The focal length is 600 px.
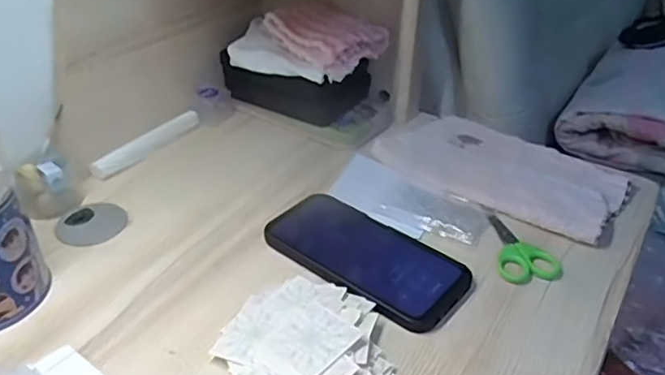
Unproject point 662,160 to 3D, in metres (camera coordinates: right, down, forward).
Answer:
(0.473, -0.039, 0.850)

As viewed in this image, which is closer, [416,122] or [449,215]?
[449,215]

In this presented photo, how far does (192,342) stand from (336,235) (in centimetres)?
14.5

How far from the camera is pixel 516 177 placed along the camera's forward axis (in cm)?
57.9

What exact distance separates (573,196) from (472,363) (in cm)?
23.2

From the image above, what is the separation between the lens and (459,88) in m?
0.780

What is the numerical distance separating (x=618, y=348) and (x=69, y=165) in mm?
641

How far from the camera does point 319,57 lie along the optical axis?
585mm

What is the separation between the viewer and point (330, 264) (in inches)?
18.43

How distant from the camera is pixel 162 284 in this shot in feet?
1.529

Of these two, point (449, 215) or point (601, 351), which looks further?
point (449, 215)

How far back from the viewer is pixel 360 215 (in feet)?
1.702

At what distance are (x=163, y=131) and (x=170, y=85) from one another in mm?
52

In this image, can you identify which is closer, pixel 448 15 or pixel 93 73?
pixel 93 73

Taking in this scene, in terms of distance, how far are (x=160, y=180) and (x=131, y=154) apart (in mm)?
50

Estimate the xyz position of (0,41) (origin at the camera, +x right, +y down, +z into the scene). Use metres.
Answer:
(-0.275, -0.121, 0.497)

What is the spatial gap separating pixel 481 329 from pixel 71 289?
0.309 meters

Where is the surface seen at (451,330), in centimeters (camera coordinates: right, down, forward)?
(8.4, 10.2, 42.2)

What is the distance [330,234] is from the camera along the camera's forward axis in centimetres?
49.4

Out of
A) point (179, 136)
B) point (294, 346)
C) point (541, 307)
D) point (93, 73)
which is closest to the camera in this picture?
point (294, 346)

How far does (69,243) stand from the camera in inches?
19.92

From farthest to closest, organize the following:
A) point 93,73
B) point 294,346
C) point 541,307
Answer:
point 93,73
point 541,307
point 294,346

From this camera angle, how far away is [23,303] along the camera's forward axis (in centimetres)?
43.2
